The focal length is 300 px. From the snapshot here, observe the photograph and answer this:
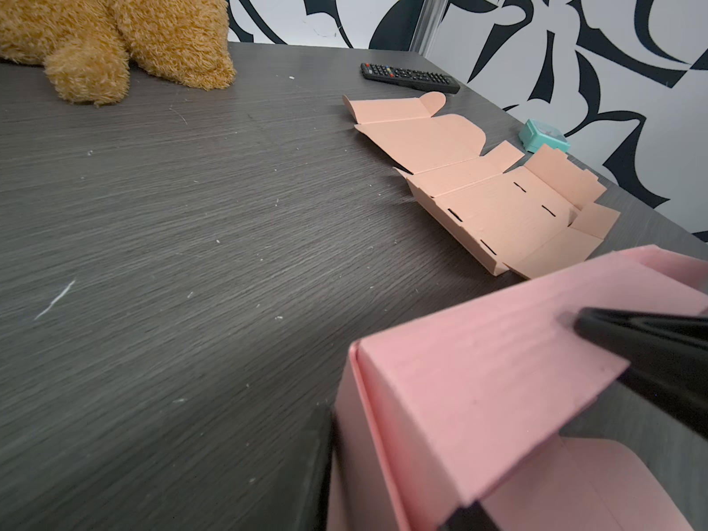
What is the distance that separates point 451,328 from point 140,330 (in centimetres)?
16.3

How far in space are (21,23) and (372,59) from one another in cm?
46.8

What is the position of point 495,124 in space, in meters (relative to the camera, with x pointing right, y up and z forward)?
(0.248, 0.231, 0.500)

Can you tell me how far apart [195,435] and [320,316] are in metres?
0.084

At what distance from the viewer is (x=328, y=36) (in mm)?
556

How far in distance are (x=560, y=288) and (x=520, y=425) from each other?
6.5 centimetres

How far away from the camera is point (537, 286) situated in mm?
105

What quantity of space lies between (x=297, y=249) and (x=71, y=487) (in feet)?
0.497

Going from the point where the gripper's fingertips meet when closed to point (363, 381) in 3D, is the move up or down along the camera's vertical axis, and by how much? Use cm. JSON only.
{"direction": "up", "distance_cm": 2.0}

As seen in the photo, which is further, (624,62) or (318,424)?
(624,62)

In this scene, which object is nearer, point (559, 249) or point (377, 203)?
point (377, 203)

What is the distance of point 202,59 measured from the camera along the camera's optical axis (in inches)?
11.95

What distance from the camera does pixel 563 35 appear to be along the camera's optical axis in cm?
50.3

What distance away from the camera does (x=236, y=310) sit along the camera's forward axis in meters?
0.183

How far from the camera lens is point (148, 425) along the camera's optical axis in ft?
0.462

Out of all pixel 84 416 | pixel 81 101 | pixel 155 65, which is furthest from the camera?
pixel 155 65

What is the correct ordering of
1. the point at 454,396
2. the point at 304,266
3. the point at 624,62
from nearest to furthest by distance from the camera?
the point at 454,396 → the point at 304,266 → the point at 624,62

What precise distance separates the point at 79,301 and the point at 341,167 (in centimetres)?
22.2

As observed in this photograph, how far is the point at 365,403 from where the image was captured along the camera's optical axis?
0.236 feet

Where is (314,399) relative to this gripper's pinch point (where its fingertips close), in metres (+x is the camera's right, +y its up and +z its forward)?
(-0.024, -0.020, 0.067)

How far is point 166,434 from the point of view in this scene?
14.0 centimetres

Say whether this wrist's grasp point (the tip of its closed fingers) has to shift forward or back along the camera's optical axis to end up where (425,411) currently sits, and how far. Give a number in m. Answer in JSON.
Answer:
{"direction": "back", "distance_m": 0.033}

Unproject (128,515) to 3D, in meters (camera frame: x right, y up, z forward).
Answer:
(-0.087, -0.090, 0.123)

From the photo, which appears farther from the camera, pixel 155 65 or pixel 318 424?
pixel 155 65

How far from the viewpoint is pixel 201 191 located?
23.4cm

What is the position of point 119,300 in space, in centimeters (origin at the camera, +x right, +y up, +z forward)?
(-12.9, -1.8, 17.1)

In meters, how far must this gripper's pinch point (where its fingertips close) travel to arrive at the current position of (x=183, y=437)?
0.096
